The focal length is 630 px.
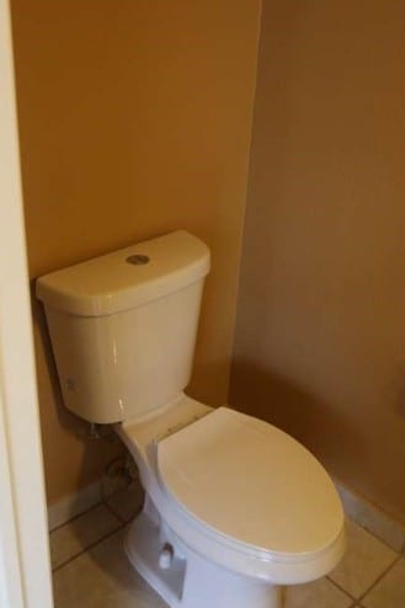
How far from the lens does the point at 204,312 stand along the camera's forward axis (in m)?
1.86

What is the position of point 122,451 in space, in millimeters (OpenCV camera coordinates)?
(-234, 427, 1877)

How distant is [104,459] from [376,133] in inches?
45.8

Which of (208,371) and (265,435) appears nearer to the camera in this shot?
(265,435)

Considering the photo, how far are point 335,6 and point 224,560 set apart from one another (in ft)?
4.06

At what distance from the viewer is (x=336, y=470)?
1.88m

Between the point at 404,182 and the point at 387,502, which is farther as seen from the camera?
the point at 387,502

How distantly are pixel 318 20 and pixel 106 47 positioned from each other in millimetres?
519

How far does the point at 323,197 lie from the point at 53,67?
74cm

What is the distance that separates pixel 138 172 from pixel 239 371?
0.80 m

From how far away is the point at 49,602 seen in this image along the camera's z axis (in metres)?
0.95

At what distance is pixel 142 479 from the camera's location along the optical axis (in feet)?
4.96

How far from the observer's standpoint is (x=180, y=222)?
5.46 feet

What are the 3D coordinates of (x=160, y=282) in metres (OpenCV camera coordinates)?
(-0.09, -0.05, 1.41)

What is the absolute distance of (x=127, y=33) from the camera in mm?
1337

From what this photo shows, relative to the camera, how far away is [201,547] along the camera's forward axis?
1.33 metres

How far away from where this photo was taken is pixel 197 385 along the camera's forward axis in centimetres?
200

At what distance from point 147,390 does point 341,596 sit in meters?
0.74

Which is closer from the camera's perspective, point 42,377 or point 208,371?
point 42,377

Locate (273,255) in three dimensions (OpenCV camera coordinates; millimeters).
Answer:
(204, -140, 1789)

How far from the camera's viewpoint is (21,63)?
120 cm
